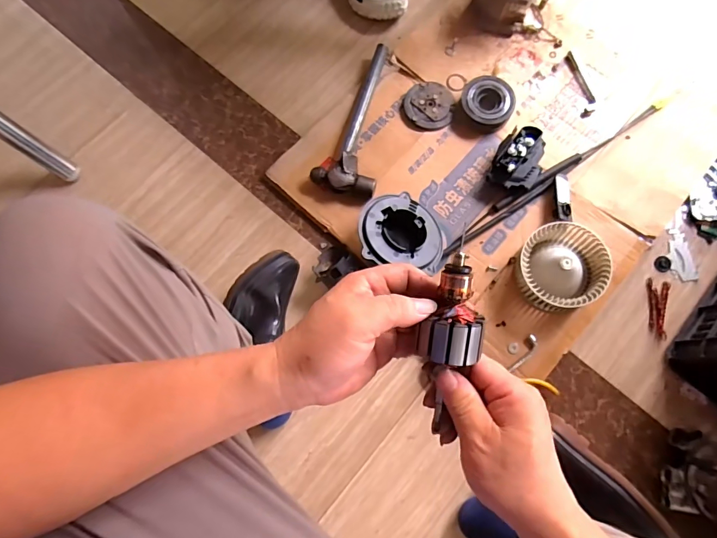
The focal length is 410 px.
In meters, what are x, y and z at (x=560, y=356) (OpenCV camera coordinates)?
(0.352, 0.152, 0.694)

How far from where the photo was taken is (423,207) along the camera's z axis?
0.755 meters

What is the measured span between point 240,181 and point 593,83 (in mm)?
752

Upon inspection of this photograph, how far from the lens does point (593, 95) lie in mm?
817

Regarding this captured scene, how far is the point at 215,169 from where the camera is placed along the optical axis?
2.827 ft

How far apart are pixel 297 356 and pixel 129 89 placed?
0.932 meters

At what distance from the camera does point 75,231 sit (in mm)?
325

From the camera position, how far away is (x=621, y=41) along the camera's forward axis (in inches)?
33.04

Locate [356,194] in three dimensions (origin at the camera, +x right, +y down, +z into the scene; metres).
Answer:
(-0.001, -0.139, 0.781)

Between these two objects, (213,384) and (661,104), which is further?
(661,104)

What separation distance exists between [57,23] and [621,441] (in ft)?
4.866

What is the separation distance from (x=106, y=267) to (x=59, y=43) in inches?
38.88

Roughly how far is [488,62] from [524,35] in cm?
11.0

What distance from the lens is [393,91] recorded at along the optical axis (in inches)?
33.81

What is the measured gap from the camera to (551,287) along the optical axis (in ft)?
2.179

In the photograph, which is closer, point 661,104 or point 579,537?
point 579,537

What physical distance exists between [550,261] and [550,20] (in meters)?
0.572

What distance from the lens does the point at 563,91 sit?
2.723 feet

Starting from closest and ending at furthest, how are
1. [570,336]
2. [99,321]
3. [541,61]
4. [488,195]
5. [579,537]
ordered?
[579,537]
[99,321]
[570,336]
[488,195]
[541,61]

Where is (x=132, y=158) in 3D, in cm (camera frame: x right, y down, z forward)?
(-45.5, -22.3, 87.9)

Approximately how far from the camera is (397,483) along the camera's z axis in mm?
680

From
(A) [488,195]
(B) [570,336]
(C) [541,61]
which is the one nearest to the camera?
(B) [570,336]

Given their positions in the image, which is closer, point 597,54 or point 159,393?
point 159,393
